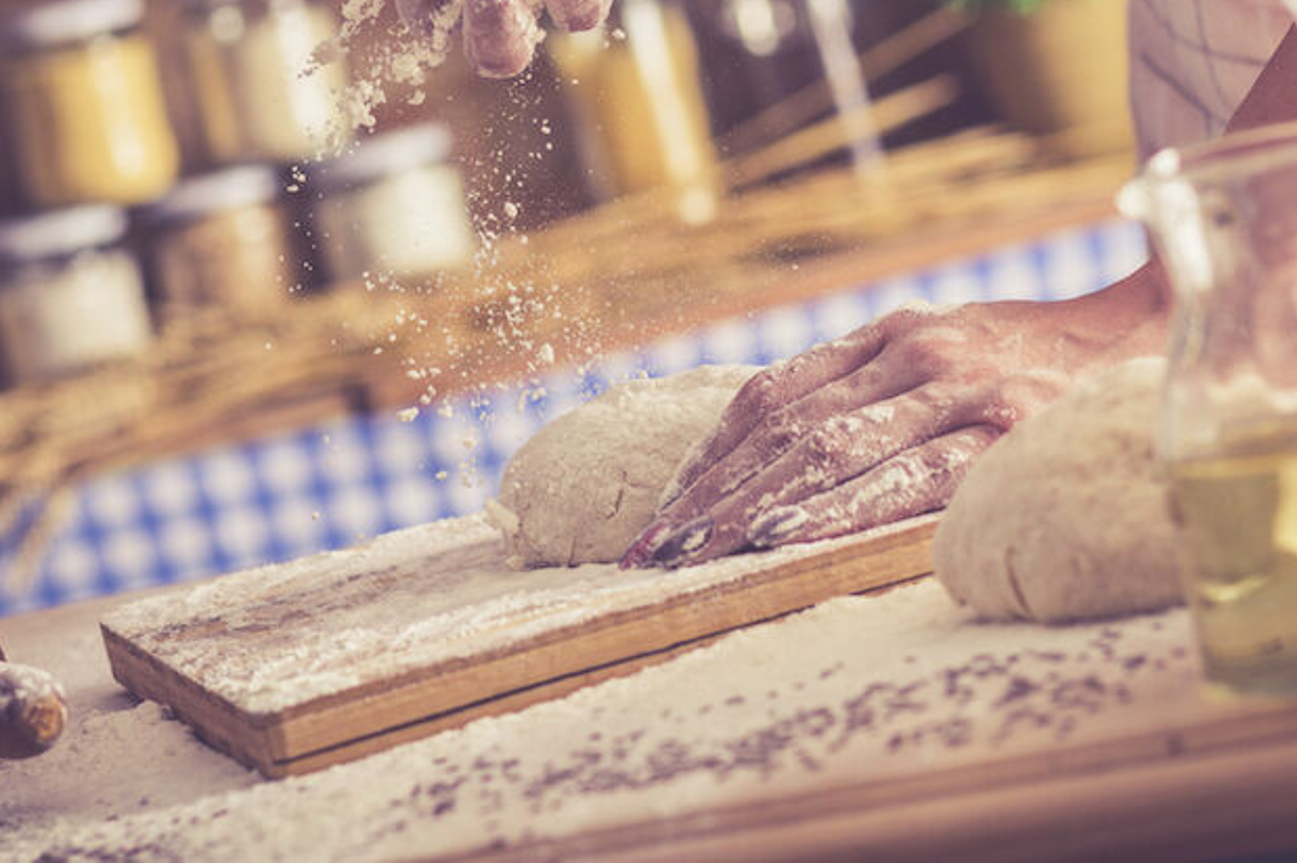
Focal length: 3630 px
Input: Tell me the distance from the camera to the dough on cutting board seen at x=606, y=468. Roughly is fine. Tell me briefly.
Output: Roughly 142 cm.
